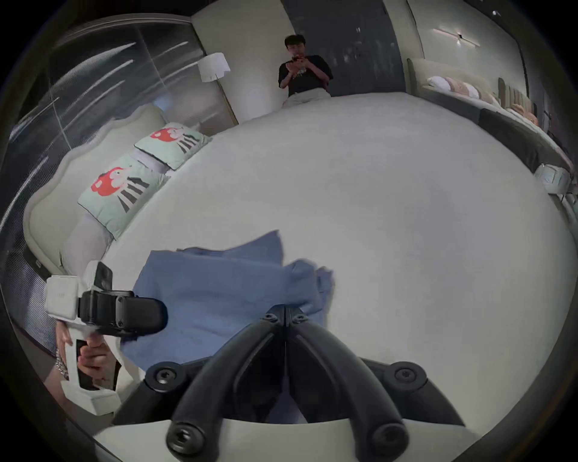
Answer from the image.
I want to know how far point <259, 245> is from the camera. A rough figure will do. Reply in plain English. 8 inches from the camera.
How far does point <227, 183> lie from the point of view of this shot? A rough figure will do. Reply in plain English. I'd say 15 inches.
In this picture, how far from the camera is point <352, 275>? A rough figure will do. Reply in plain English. The depth is 6 inches.
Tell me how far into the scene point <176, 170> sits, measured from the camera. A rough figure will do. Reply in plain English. Around 32 inches.
